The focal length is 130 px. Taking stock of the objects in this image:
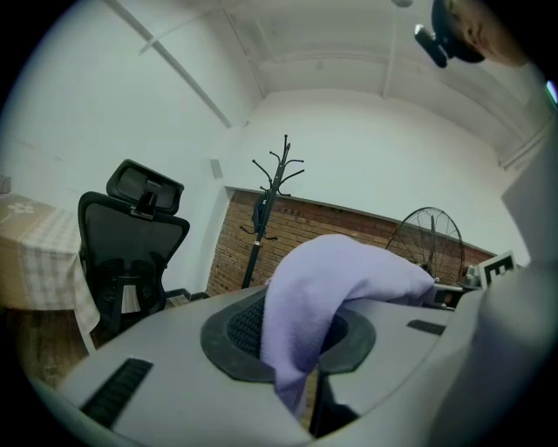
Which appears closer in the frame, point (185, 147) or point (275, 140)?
point (185, 147)

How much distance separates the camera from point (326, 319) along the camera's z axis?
7.0 cm

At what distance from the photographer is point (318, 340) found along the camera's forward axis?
7.2cm

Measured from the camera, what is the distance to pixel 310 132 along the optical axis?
119.1 cm

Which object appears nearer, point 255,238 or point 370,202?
point 370,202

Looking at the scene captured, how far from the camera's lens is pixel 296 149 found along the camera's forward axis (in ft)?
3.93

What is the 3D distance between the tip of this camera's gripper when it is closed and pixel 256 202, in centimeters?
83.5

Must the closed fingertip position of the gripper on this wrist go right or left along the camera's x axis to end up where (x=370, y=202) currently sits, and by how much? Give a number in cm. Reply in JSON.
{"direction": "right", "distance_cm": 70.8}

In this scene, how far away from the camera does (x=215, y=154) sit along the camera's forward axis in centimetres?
126.3

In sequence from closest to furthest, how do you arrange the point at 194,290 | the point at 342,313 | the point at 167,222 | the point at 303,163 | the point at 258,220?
the point at 342,313 < the point at 167,222 < the point at 258,220 < the point at 303,163 < the point at 194,290

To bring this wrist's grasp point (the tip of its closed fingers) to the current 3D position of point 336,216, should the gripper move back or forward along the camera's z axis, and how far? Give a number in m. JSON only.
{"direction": "forward", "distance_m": 1.009}

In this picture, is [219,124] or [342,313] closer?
[342,313]

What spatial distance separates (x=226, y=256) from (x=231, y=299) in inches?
57.86

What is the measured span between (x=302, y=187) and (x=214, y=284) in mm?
1444

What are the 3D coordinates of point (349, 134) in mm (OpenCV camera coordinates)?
(673, -869, 1066)

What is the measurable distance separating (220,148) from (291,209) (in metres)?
1.04

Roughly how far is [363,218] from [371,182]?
0.31 metres

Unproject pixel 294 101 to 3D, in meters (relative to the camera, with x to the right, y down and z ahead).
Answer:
(0.177, -1.573, 1.354)

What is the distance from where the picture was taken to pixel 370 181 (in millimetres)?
942

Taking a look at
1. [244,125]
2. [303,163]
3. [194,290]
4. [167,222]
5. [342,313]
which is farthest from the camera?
[244,125]

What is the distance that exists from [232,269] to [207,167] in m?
1.15

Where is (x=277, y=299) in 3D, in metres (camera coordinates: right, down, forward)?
(-0.002, 0.051, 0.080)

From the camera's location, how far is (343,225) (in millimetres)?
1084

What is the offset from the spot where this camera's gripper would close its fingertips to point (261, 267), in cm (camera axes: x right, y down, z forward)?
(-19.1, 39.0, 113.0)

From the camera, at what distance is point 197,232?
131.8cm

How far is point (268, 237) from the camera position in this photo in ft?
4.21

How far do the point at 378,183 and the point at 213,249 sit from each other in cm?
180.5
